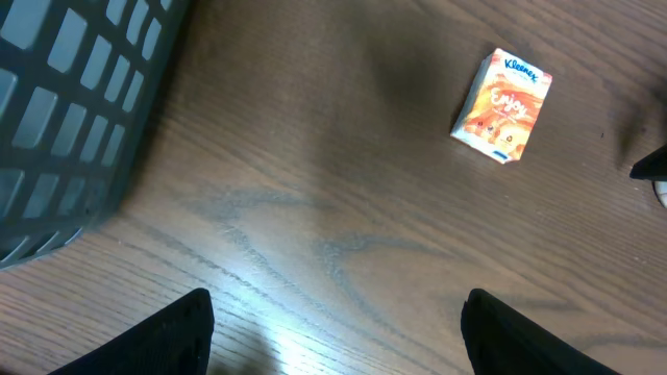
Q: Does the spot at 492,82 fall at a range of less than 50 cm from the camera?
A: Yes
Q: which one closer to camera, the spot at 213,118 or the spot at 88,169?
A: spot at 88,169
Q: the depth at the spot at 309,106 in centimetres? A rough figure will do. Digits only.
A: 27
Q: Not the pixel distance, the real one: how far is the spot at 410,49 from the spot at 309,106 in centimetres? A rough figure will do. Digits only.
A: 10
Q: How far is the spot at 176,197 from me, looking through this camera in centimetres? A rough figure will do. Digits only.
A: 26
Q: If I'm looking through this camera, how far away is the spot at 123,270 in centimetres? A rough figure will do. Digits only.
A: 25
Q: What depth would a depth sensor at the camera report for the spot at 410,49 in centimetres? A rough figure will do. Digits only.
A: 28
